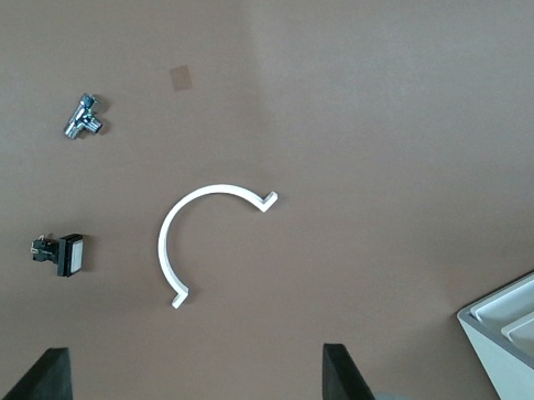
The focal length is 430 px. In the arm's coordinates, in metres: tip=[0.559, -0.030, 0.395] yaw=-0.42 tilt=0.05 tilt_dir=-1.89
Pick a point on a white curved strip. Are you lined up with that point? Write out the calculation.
White curved strip: pixel (214, 188)
Spot straight below the gripper: (216, 199)
Gap right in the picture ≈ -0.003 m
Gap up in the picture ≈ 0.014 m
Picture right, in the arm's axes = (cos(yaw), sin(yaw)) = (cos(-0.42), sin(-0.42)) = (0.913, -0.408)
Picture up, in the arm's axes = (-sin(yaw), cos(yaw)) = (0.408, 0.913)
Move = gap right × picture right + gap up × picture up = -0.003 × (0.913, -0.408) + 0.014 × (0.408, 0.913) = (0.003, 0.014) m
New position = tip + move = (0.559, -0.030) + (0.003, 0.014) = (0.562, -0.016) m
Length of the move = √(0.003² + 0.014²) = 0.014 m
Lined up (within 0.02 m)? 0.014 < 0.02, so yes
